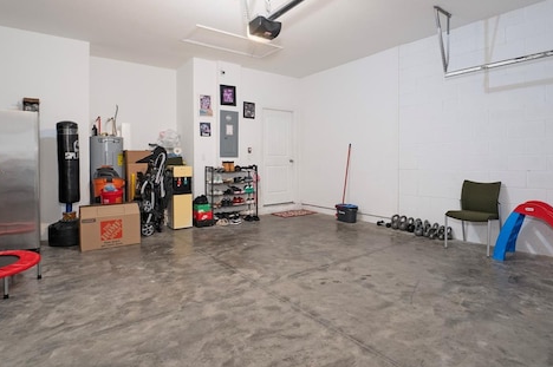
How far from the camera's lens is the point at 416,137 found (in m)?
4.99

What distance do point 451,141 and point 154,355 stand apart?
15.0 ft

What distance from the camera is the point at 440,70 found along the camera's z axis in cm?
458

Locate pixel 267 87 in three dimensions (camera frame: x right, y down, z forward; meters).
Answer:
(-0.19, -2.16, 6.76)

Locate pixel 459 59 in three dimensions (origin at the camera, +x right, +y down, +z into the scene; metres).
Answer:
(2.72, -1.85, 4.33)

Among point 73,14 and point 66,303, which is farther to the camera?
point 73,14

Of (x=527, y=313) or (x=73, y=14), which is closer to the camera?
(x=527, y=313)

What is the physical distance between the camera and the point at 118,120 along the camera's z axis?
597cm

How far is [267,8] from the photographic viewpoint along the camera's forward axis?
11.2 ft

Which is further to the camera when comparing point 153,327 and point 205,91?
point 205,91

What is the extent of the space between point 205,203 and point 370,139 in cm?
329

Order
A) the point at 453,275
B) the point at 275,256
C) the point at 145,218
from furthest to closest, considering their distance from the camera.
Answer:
the point at 145,218 → the point at 275,256 → the point at 453,275

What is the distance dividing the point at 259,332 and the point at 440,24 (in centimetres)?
439

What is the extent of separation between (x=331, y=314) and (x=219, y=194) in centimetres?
410

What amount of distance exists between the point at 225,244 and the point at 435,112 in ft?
12.4

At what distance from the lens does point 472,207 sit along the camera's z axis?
4.20m

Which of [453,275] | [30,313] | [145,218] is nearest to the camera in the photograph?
[30,313]

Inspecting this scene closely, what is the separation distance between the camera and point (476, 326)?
228 centimetres

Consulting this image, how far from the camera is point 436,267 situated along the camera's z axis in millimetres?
3470

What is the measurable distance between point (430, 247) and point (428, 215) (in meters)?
0.83

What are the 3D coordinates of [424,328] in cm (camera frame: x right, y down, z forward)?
(107, 103, 228)

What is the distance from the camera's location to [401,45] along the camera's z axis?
5.03 meters

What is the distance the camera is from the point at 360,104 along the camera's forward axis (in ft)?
19.2
